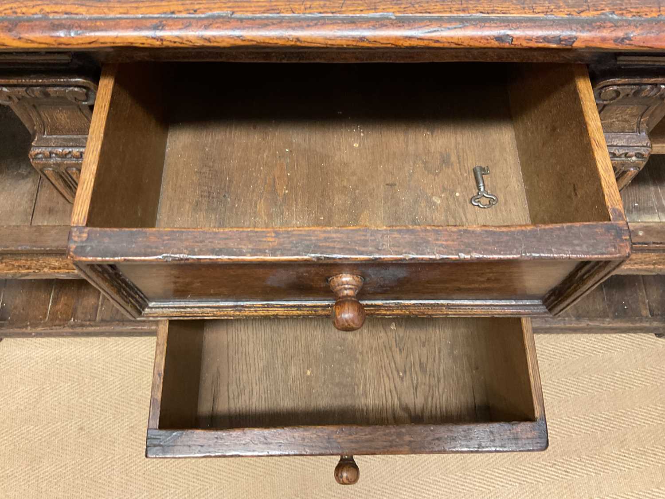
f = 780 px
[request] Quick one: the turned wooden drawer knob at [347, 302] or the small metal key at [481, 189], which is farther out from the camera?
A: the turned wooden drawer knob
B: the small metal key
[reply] B
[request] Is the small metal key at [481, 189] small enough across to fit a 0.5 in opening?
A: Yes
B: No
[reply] B
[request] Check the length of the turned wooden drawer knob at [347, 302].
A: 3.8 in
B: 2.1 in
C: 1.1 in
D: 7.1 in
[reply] B
